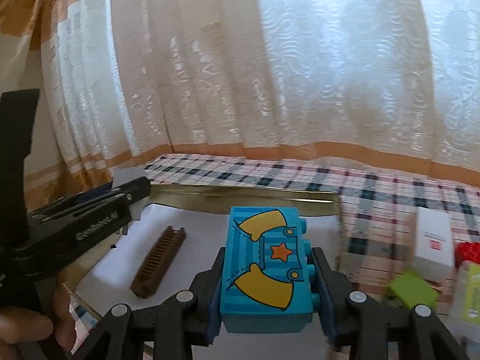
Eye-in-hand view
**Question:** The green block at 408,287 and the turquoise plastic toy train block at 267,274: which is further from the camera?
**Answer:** the green block

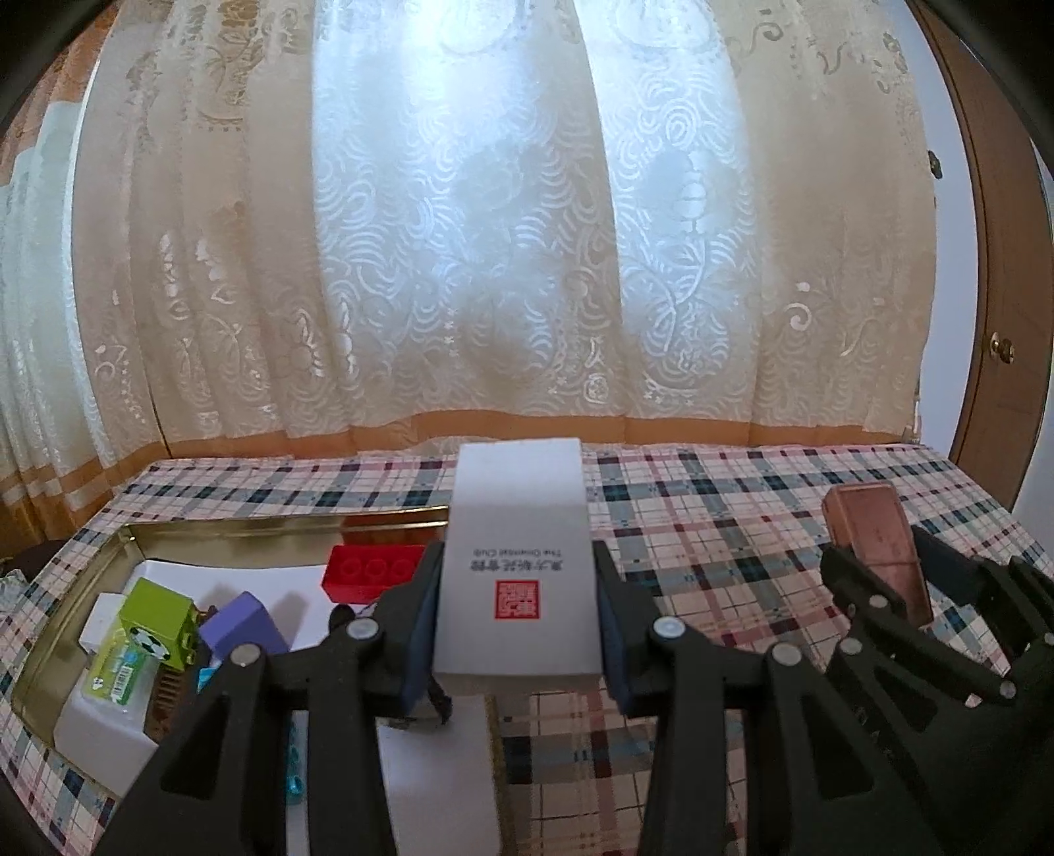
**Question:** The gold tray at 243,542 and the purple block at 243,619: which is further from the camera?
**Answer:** the gold tray

